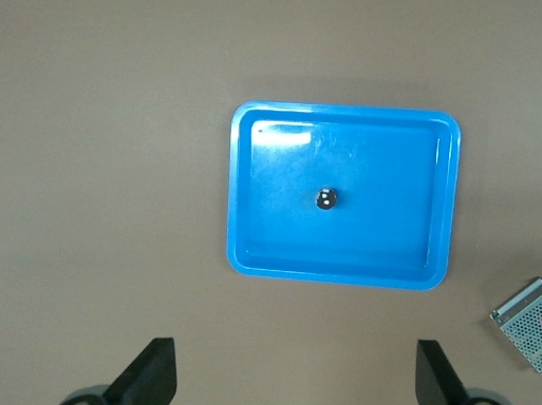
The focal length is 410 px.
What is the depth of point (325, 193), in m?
0.597
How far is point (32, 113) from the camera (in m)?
0.652
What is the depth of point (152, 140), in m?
0.645
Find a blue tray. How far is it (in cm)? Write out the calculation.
Pixel: (302, 156)
Opposite edges: (230, 184), (453, 203)
Span in pixels = √((453 − 230)² + (203 − 184)²) = 224 px
Real span ≈ 33.3 cm
Depth = focal length × real span / span in pixels = 410 × 33.3 / 224 = 61.0 cm
